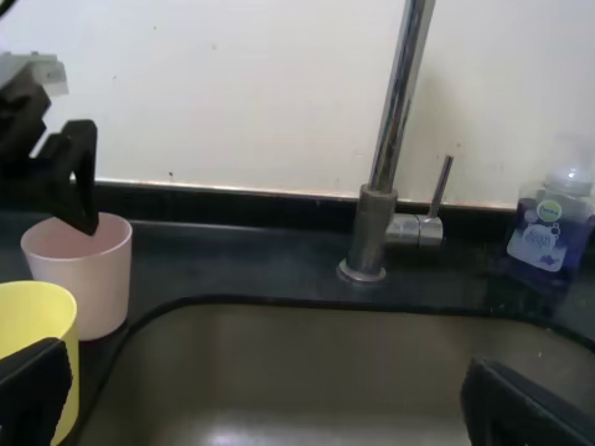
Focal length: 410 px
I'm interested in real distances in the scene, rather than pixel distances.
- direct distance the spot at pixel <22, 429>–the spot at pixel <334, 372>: 36.9 centimeters.
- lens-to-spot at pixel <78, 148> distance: 24.1 centimeters.
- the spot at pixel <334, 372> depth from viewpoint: 41.6 centimeters.
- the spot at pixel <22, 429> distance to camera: 7.6 centimeters.
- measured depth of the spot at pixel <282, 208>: 49.0 centimeters.
